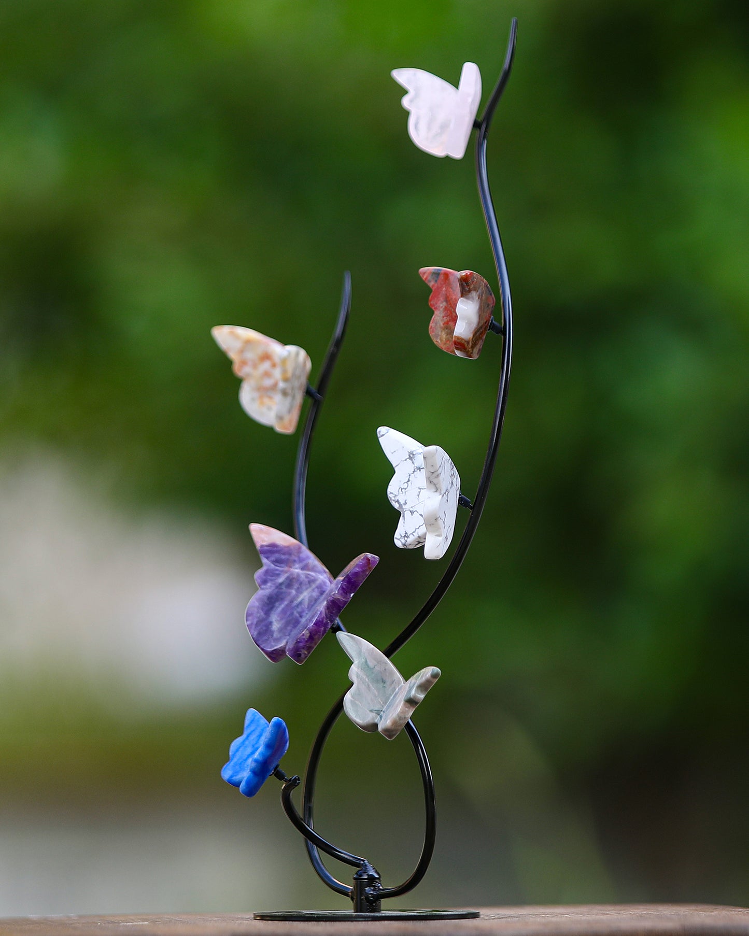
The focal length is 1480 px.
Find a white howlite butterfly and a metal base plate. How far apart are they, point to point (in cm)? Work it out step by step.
White howlite butterfly: pixel (421, 492), depth ≈ 44.6 cm
Metal base plate: pixel (367, 917), depth ≈ 43.0 cm
Difference in the image plane ≈ 12.4 cm
Depth difference = 44.6 - 43.0 = 1.6 cm
Straight-line distance = sqrt(difference in the image plane^2 + depth difference^2) = sqrt(12.4^2 + 1.6^2) = 12.5 cm
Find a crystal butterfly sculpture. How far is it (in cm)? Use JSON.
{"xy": [297, 594], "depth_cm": 45.8}
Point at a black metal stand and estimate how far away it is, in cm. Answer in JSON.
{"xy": [366, 877], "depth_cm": 45.1}
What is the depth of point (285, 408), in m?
0.487
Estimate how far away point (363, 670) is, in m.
0.443
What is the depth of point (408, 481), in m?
0.453
